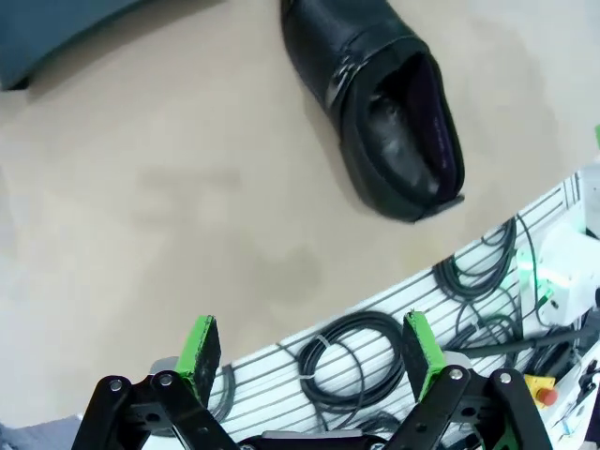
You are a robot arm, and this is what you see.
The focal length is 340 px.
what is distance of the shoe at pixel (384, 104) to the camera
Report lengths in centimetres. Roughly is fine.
I'd say 25 cm.
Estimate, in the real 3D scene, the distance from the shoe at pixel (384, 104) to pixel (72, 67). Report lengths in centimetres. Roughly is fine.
I get 28 cm.
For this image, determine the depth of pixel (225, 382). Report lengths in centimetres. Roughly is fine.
Maybe 46 cm.
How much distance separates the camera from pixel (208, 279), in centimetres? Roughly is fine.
It's 29 cm away.
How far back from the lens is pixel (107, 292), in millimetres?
Pixel (107, 292) sits about 276 mm away.
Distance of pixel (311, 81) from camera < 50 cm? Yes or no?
yes
